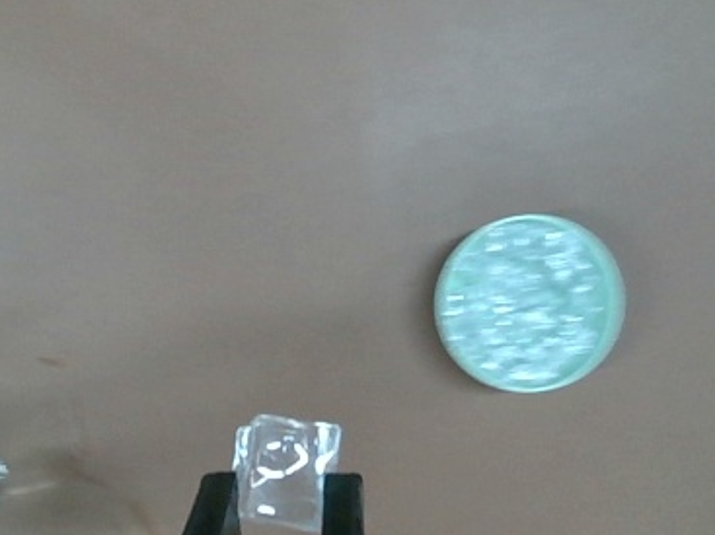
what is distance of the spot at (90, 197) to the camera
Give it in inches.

24.3 inches

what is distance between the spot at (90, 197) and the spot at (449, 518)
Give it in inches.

15.8 inches

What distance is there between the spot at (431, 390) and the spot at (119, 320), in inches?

10.5 inches

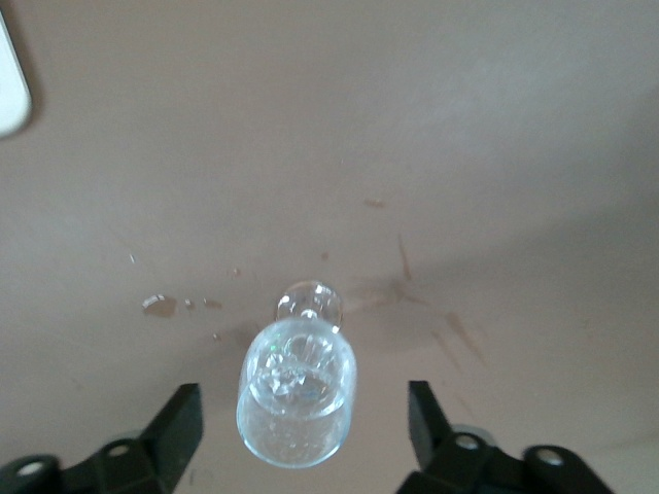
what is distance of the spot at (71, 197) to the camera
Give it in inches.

15.7 inches

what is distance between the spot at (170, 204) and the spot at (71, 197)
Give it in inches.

4.0 inches

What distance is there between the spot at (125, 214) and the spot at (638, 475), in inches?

24.6 inches

